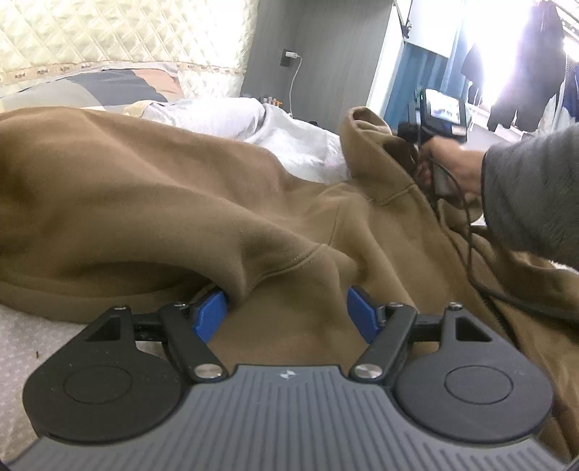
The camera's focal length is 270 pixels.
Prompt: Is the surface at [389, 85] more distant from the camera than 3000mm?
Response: no

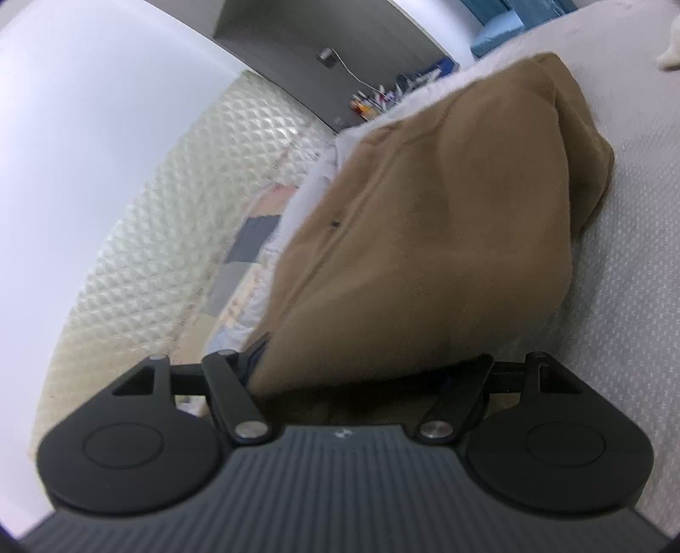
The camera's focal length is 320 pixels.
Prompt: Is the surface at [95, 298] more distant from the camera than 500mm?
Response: yes

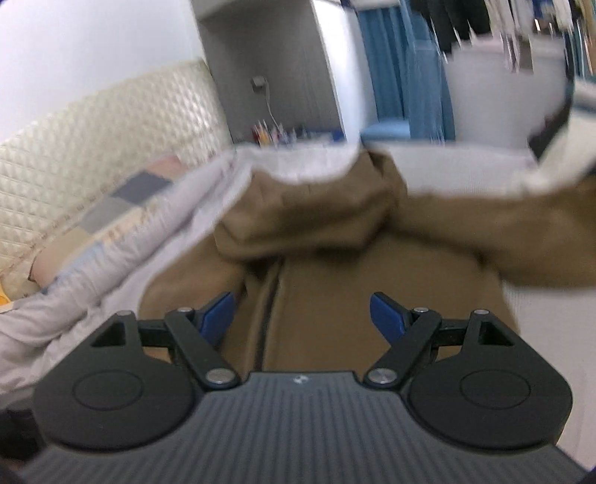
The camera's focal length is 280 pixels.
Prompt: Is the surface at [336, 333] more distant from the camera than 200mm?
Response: yes

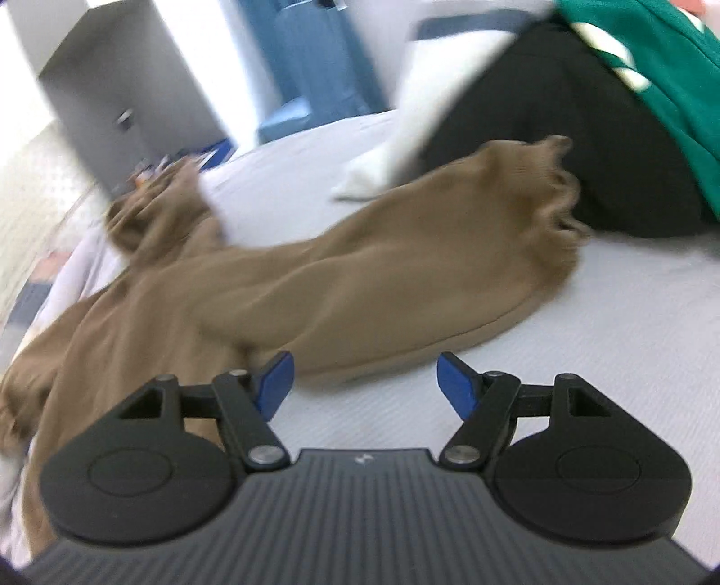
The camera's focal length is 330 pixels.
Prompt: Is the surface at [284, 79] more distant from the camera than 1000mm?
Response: yes

